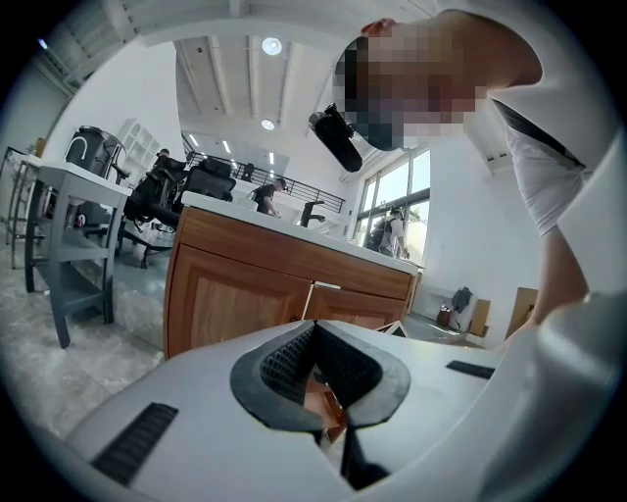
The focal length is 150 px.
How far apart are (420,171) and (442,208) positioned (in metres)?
1.841

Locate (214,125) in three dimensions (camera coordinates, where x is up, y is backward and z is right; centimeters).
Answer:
(615.5, -519.3, -485.5)

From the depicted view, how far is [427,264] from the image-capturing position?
2459 millimetres

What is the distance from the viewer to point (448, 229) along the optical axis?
7.181 ft

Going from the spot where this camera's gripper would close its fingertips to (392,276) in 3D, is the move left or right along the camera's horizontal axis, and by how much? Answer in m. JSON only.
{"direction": "right", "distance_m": 0.212}

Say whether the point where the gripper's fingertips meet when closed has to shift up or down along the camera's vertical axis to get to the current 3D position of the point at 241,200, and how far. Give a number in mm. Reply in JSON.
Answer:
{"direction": "up", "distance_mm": 249}

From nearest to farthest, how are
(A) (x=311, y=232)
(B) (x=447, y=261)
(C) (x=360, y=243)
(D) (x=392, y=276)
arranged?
(A) (x=311, y=232), (D) (x=392, y=276), (B) (x=447, y=261), (C) (x=360, y=243)

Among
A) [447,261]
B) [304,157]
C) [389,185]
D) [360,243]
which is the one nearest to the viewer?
[447,261]

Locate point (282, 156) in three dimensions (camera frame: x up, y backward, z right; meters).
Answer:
(4.681, -6.677, -1.477)

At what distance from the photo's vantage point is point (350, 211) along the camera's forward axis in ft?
21.240

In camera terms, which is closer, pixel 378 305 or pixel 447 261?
pixel 378 305

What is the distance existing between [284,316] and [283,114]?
8.002m

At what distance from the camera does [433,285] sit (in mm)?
2215

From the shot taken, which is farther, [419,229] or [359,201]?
[359,201]

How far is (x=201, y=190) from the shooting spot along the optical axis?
127.5 centimetres

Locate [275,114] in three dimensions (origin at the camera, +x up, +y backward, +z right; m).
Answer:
(6.267, -5.332, -1.675)

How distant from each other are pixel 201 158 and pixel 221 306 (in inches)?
344.45

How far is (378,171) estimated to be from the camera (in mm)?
5516

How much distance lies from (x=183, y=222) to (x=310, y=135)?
8.375m

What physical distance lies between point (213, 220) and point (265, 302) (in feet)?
0.660

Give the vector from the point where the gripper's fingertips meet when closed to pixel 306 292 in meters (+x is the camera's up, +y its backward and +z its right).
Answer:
(-0.042, -0.200, -0.020)

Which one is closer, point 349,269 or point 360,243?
point 349,269

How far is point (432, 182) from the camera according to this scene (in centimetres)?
267.8

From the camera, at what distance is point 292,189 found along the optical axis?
6660 millimetres

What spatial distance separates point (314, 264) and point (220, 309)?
0.735 feet

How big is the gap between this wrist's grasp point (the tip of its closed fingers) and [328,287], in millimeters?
219

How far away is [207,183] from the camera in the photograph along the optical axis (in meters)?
1.320
